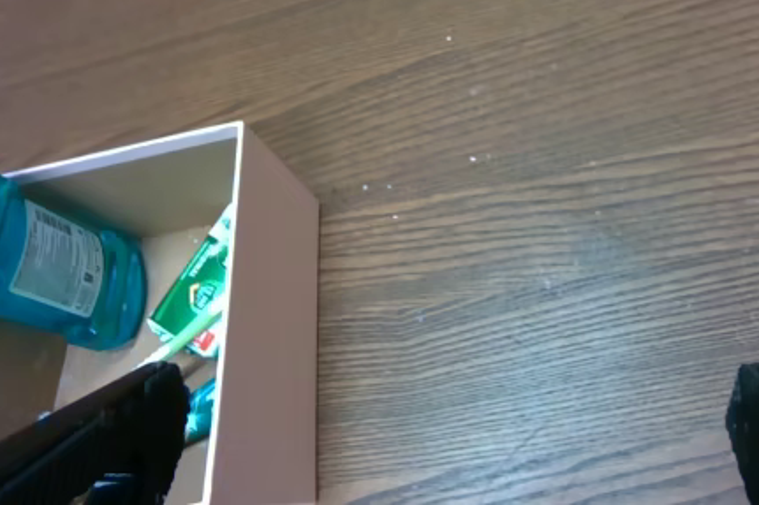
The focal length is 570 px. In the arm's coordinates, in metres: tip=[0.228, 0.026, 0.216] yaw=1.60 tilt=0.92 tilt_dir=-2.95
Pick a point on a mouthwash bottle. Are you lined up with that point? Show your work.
Mouthwash bottle: pixel (6, 259)
Spot straight below the gripper: (541, 451)
Offset right in the picture ≈ -0.267 m
Offset up in the picture ≈ 0.088 m
Picture right, in the arm's axes = (cos(yaw), sin(yaw)) = (cos(1.60), sin(1.60)) = (-0.029, 1.000)
Picture up, in the arm's axes = (-sin(yaw), cos(yaw)) = (-1.000, -0.029)
Move = offset right × picture right + offset up × picture up = -0.267 × (-0.029, 1.000) + 0.088 × (-1.000, -0.029) = (-0.080, -0.270) m
New position = tip + move = (0.228, 0.026) + (-0.080, -0.270) = (0.148, -0.244) m
Distance to move = √((-0.080)² + (-0.270)²) = 0.282 m
Lined up (within 0.02 m)? 0.282 ≥ 0.02, so no
